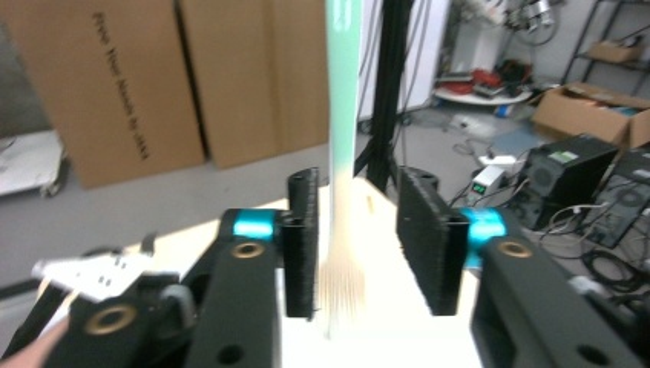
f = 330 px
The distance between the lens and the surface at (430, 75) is 2.48 m.
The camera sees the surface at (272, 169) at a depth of 1.93 m.
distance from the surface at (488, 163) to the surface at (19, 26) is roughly 2.31 m
